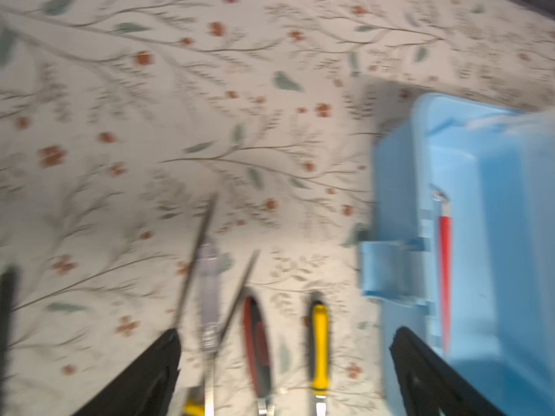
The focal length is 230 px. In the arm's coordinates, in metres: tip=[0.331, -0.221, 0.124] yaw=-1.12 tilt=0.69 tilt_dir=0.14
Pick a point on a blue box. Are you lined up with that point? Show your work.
Blue box: at (396, 180)
Spot straight below the gripper: (254, 299)
Offset right in the picture: about 0.119 m
Offset up in the picture: about 0.091 m
Picture right, in the arm's axes = (cos(yaw), sin(yaw)) = (cos(-1.12), sin(-1.12)) = (0.436, -0.900)
Picture up, in the arm's axes = (-sin(yaw), cos(yaw)) = (0.900, 0.436)
Move = offset right * picture right + offset up * picture up = 0.119 * (0.436, -0.900) + 0.091 * (0.900, 0.436) = (0.134, -0.067) m
Goal = tip + move = (0.331, -0.221) + (0.134, -0.067) = (0.465, -0.288) m
Length of the move = sqrt(0.134^2 + (-0.067)^2) = 0.150 m
Lined up (within 0.02 m)? 0.150 >= 0.02, so no
